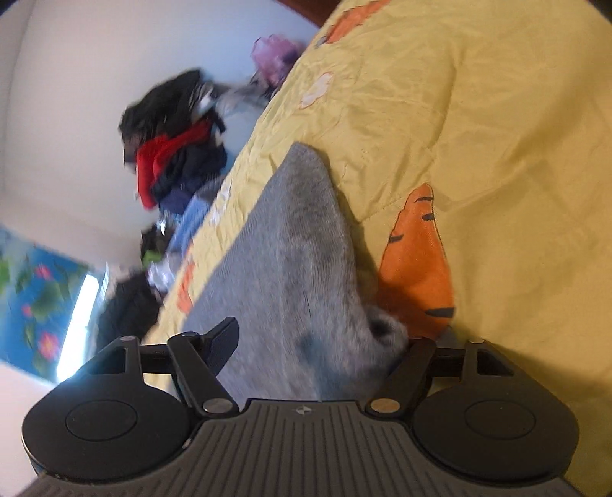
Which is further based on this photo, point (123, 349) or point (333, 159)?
point (333, 159)

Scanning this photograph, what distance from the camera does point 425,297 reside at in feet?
0.41

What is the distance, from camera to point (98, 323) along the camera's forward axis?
92.1 centimetres

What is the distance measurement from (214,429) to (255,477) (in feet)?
0.05

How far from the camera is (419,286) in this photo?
0.427 feet

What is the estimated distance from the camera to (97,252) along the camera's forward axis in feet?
7.72

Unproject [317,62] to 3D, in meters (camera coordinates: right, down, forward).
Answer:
(0.022, -0.309, 0.378)

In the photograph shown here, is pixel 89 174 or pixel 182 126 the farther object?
pixel 89 174

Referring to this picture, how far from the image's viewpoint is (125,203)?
236.9 cm

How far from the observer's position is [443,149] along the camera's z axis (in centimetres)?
14.1

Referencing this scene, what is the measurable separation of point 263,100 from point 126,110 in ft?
3.22

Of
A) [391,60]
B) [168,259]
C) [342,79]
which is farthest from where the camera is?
[168,259]

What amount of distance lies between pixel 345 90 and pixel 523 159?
0.23m

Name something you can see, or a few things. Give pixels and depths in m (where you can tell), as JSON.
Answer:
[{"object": "grey knit garment", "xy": [290, 268]}, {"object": "yellow quilt", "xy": [477, 115], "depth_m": 0.124}]

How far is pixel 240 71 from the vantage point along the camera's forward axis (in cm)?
176.7

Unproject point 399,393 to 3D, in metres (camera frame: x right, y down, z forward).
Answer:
(0.024, 0.034, 0.062)

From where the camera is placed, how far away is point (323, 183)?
21.3 cm

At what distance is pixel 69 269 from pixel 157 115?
5.614 ft
